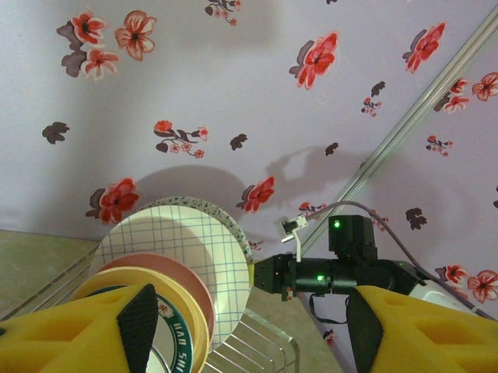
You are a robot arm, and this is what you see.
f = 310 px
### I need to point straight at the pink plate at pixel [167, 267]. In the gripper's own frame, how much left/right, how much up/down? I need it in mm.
Left by 116 mm, down by 225 mm

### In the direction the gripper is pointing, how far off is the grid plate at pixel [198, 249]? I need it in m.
0.318 m

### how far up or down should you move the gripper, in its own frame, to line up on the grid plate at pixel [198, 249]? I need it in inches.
Down by 10.3 in

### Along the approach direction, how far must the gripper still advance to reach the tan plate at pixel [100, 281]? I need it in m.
0.211 m

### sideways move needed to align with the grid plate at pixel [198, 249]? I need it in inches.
Left by 3.5 in

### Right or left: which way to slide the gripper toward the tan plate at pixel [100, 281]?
Left

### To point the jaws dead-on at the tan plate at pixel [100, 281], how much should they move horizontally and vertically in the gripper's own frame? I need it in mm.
Left by 198 mm, down by 228 mm

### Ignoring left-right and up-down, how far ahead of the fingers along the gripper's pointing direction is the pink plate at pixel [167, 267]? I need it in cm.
23.5 cm

